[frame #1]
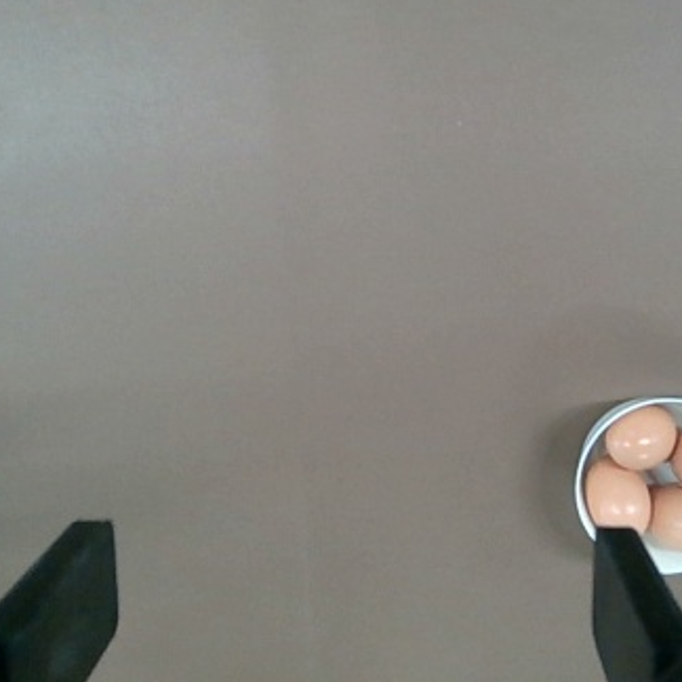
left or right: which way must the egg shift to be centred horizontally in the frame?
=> Left.
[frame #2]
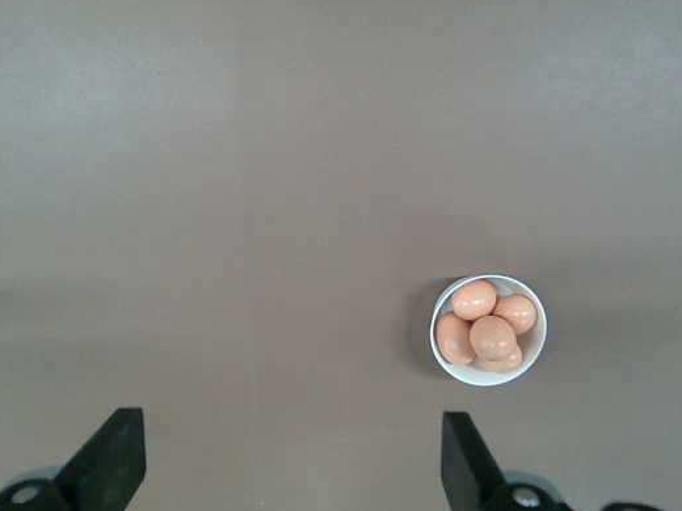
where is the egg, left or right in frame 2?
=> Right.
